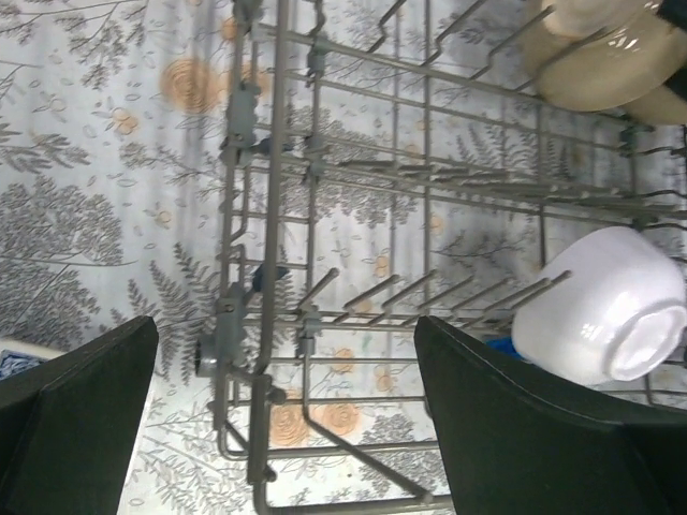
Q: How far does the beige bowl at (619, 67) sit to either side of the jaws? (in inches)
A: Right: 9 in.
Q: How far off is the white bowl at (598, 329) from whoever took this picture? (in inches)
A: Around 11 in.
Q: How far is the beige bowl at (619, 67) beyond where the jaws currently end, along the gripper axis? (in inches)
A: Around 8 in.
Q: In the left-right direction, how far is the white bowl at (598, 329) from the fingers? (in inches)
A: Right: 7 in.
